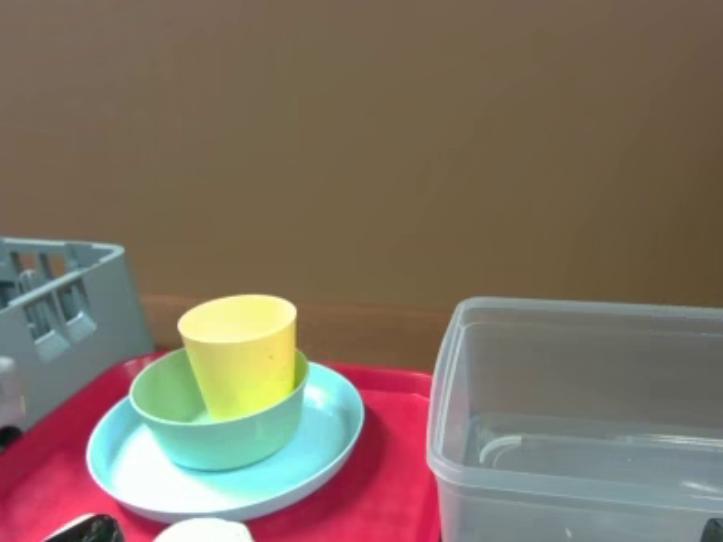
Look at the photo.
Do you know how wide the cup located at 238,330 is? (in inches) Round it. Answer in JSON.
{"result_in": 3}
